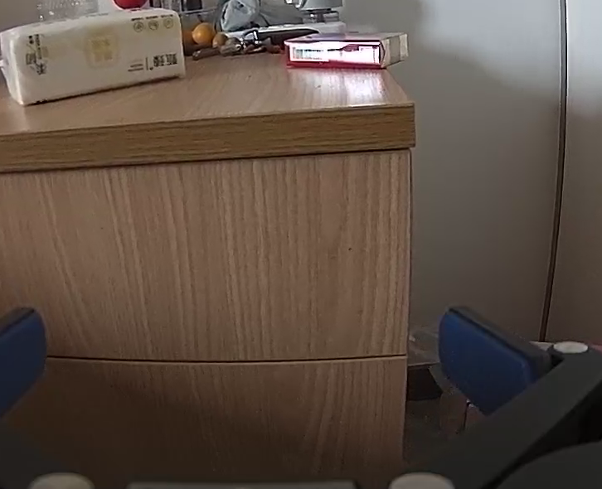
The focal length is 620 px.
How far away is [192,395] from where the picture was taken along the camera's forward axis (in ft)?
1.399

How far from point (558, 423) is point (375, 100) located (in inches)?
11.70

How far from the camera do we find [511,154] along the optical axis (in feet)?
2.769

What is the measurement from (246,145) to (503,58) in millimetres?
574

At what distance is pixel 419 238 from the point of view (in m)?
0.893

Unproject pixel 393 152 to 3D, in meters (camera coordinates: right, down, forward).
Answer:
(0.054, -0.052, 0.350)

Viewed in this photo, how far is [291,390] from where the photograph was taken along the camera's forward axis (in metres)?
0.423

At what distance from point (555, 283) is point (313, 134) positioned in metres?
0.693

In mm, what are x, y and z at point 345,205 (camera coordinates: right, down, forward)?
(26, -23, 365)

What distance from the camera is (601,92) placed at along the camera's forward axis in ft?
2.264

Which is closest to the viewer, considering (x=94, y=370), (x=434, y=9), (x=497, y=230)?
(x=94, y=370)

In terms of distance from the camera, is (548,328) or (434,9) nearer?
(434,9)

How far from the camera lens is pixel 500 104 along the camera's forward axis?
814 mm

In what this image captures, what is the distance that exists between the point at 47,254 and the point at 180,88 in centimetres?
15.3

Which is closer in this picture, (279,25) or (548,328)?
(279,25)

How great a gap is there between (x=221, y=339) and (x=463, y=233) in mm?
571

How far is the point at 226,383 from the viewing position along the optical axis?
421mm

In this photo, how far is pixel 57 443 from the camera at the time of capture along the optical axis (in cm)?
45.3

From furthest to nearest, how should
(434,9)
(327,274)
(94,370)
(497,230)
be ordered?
(497,230) → (434,9) → (94,370) → (327,274)

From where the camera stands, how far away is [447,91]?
2.643ft

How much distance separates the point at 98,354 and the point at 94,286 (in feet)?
0.183

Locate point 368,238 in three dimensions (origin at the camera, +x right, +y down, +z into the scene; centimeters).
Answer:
(4.1, -0.4, 37.4)

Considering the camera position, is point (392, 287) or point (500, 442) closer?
point (500, 442)
